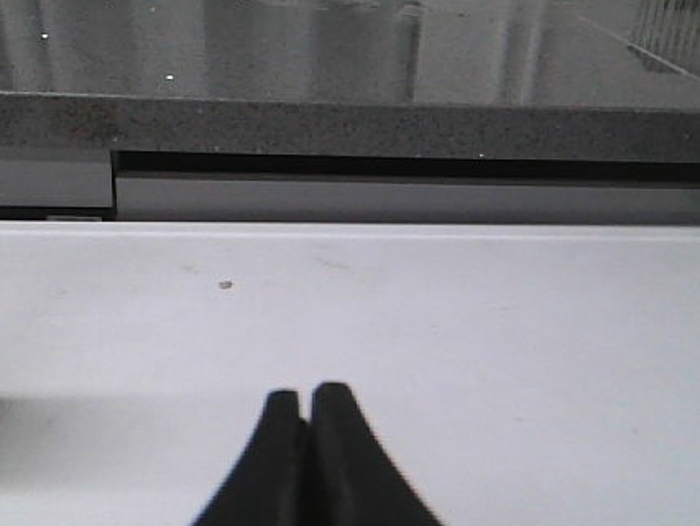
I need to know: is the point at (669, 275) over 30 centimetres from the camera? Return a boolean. true
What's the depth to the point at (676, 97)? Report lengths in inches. 24
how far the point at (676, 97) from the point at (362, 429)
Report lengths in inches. 23
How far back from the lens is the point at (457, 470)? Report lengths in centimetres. 38
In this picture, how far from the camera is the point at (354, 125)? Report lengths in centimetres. 56
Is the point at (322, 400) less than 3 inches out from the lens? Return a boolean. false
